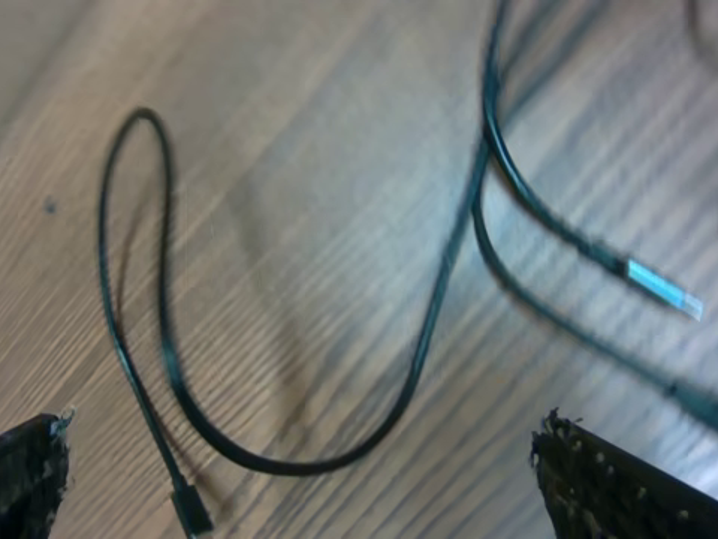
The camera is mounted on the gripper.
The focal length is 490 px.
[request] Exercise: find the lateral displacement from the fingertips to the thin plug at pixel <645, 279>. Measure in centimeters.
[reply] 12.9 centimeters to the right
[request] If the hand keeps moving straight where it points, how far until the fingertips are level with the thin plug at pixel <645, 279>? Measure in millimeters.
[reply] 92 millimeters
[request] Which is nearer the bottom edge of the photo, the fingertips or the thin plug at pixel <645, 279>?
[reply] the fingertips
